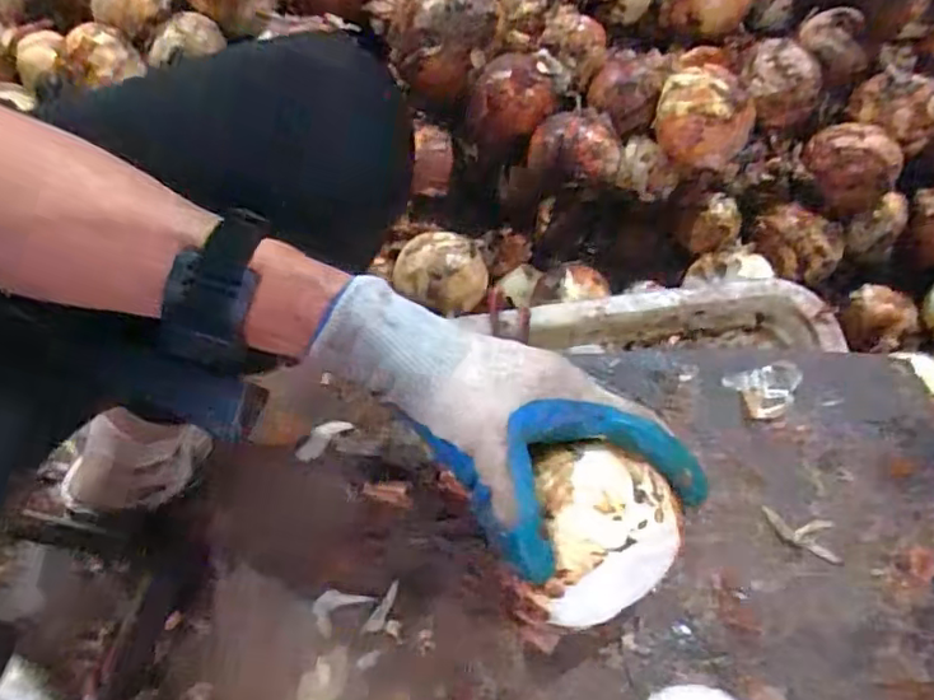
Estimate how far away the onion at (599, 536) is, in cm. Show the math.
Edges: (587, 442), (587, 628)
Physical span ~ 8.7 cm
Span in pixels = 628 - 442 = 186 px
Focal length ~ 730 px
Distance from the camera = focal length * physical span / span in pixels = 730 * 8.7 / 186 = 34.1 cm
